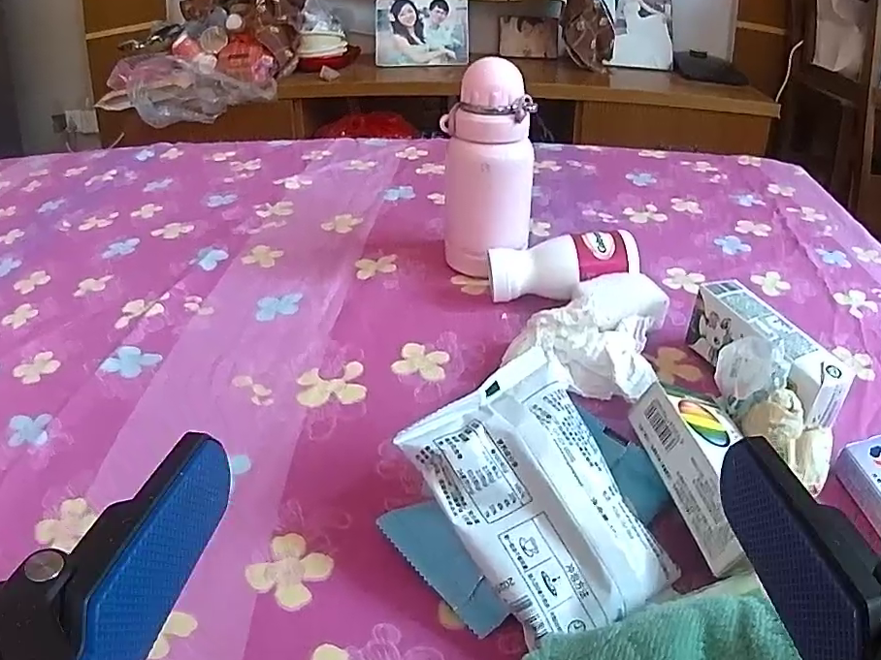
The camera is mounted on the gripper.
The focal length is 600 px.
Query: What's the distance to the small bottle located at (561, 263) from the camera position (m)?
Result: About 0.424m
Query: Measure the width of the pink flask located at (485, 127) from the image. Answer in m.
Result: About 0.065m
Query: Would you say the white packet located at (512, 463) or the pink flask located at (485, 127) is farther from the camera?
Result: The pink flask
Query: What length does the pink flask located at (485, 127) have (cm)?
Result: About 16.9cm
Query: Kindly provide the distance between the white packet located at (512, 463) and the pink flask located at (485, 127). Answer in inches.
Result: About 10.3in
